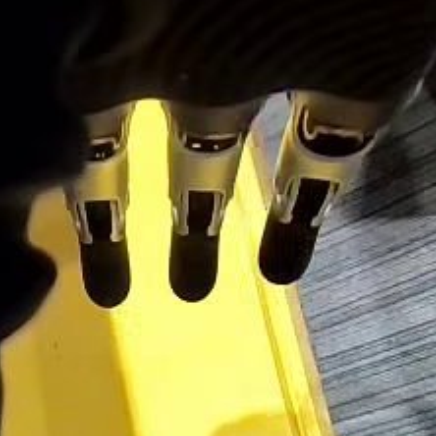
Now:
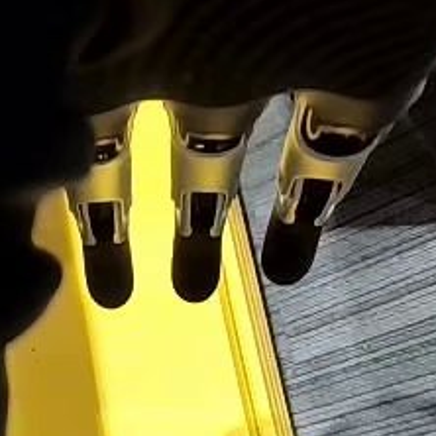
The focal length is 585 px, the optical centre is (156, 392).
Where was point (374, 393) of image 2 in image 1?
[404, 388]
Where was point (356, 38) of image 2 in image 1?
on the gripper
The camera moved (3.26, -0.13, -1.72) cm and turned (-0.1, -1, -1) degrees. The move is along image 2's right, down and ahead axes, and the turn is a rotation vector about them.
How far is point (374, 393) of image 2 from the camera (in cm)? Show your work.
In image 1: (404, 388)
Lens distortion: small
Without the rotation = (404, 388) rotated by (0.1, 1, 1) degrees = (416, 391)
Disparity in x = 416 - 374 = 42 px
Pixels from centre = 416 - 156 = 260 px
Depth = (focal length * move right - pixels from centre * move ahead) / disparity = (585 * 3.26 - 260 * (-1.72)) / 42 = (1907.1 - (-447.2)) / 42 = 2354.3 / 42 = 56.1 cm
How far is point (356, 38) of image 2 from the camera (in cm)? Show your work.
In image 1: it moves with the camera, so can't triangulate
Depth ≈ 6.1 cm
